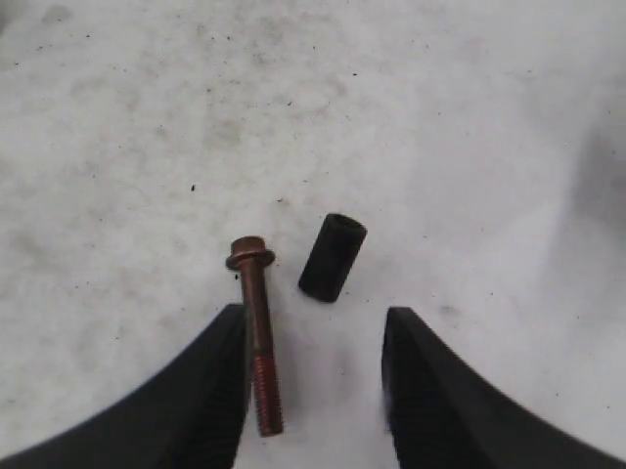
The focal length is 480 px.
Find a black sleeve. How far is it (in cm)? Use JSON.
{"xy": [333, 257], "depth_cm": 19.5}
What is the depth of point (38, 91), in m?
0.241
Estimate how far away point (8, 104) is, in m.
0.236
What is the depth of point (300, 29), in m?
0.280
